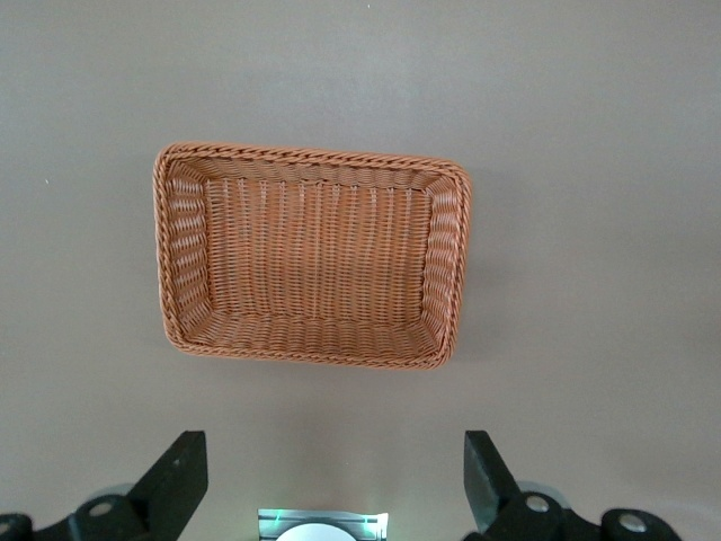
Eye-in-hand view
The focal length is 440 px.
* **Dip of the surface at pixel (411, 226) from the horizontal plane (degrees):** 0
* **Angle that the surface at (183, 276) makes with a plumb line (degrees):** 20
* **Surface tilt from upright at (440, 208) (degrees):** 22
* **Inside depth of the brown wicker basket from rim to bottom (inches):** 2.5
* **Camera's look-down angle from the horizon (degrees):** 76
